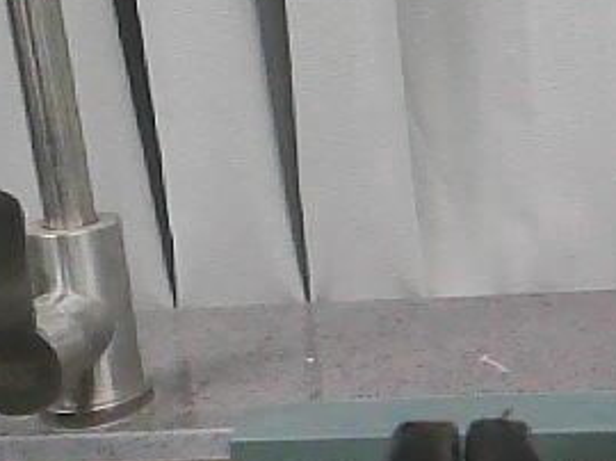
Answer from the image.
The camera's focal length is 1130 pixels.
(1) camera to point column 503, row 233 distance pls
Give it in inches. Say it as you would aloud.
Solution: Twenty-seven inches
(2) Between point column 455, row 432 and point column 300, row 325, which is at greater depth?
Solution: Point column 300, row 325
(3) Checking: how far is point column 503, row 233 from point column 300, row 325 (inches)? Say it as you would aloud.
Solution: Five inches
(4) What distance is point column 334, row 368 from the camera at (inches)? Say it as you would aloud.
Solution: Twenty-four inches
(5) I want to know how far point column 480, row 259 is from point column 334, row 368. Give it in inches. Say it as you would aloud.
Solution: Six inches
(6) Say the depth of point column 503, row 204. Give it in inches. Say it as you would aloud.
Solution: Twenty-seven inches
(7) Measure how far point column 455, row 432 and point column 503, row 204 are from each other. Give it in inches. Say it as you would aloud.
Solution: Twenty-three inches
